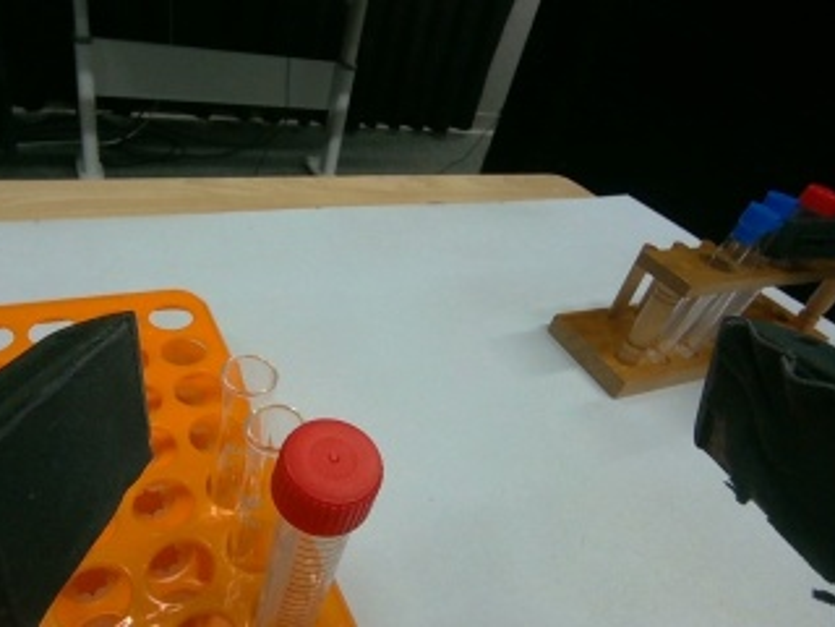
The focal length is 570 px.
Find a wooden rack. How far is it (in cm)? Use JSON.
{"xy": [609, 335], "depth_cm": 37.1}
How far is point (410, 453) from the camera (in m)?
0.275
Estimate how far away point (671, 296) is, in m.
0.319
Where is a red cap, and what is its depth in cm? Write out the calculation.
Pixel: (327, 476)
Opposite edges: (303, 531), (348, 425)
Size in pixels = √((348 - 303)² + (531 - 425)²) = 115 px
Real size ≈ 2.1 cm
Depth = focal length · real size / size in pixels = 570 · 2.1 / 115 = 10.4 cm
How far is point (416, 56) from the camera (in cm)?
235.1
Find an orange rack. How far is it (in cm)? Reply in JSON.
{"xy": [155, 578], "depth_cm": 15.7}
